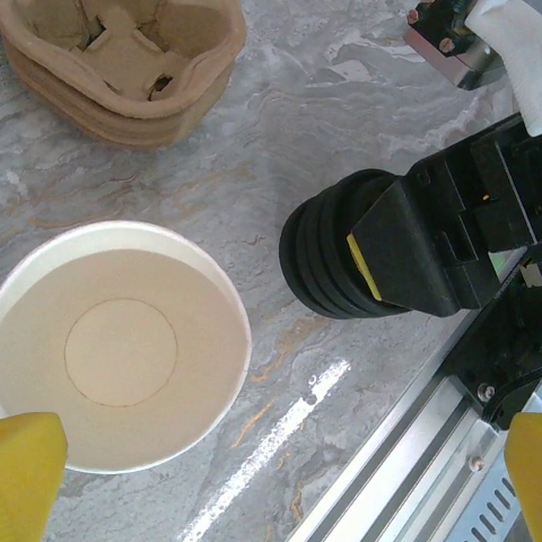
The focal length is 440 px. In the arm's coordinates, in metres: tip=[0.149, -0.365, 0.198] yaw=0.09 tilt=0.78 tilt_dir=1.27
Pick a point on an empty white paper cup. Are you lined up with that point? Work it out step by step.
Empty white paper cup: pixel (116, 340)
Where the gripper would land if it went straight down: (212, 418)
Gap right in the picture ~ -0.036 m
Gap up in the picture ~ 0.037 m
Picture right, in the arm's axes = (cos(yaw), sin(yaw)) = (cos(0.09), sin(0.09)) = (0.996, 0.090)
Picture up, in the arm's axes = (-sin(yaw), cos(yaw)) = (-0.090, 0.996)
Move = gap right * picture right + gap up * picture up = -0.036 * (0.996, 0.090) + 0.037 * (-0.090, 0.996) = (-0.039, 0.034) m
Goal = tip + move = (0.149, -0.365) + (-0.039, 0.034) = (0.110, -0.331) m
Distance to move = sqrt((-0.039)**2 + 0.034**2) = 0.052 m
Lined up (within 0.02 m)? 0.052 >= 0.02, so no
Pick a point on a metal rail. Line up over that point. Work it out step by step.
Metal rail: pixel (443, 453)
Where the gripper would land if it went straight down: (212, 418)
Gap right in the picture ~ 0.191 m
Gap up in the picture ~ -0.035 m
Picture right, in the arm's axes = (cos(yaw), sin(yaw)) = (cos(0.09), sin(0.09)) = (0.996, 0.090)
Picture up, in the arm's axes = (-sin(yaw), cos(yaw)) = (-0.090, 0.996)
Move = gap right * picture right + gap up * picture up = 0.191 * (0.996, 0.090) + (-0.035) * (-0.090, 0.996) = (0.193, -0.018) m
Goal = tip + move = (0.149, -0.365) + (0.193, -0.018) = (0.342, -0.383) m
Distance to move = sqrt(0.193**2 + (-0.018)**2) = 0.194 m
Already lined up (within 0.02 m)? 0.194 >= 0.02, so no
